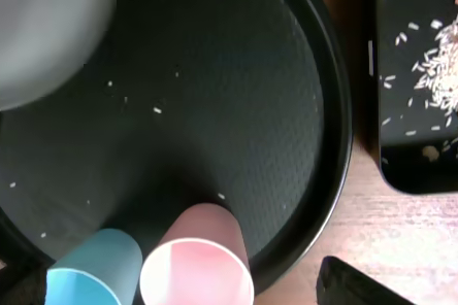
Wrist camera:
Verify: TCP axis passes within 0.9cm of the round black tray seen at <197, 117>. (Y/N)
N
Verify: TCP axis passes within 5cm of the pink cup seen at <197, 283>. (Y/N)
N
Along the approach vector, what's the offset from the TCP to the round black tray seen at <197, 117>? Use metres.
approx. 0.189m
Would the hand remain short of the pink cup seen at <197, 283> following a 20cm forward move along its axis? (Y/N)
N
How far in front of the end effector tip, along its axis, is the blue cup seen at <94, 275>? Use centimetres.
approx. 10.4cm
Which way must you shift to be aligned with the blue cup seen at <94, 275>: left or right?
left
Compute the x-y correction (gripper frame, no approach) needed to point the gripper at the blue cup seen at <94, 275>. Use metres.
0.060m to the left, 0.106m down
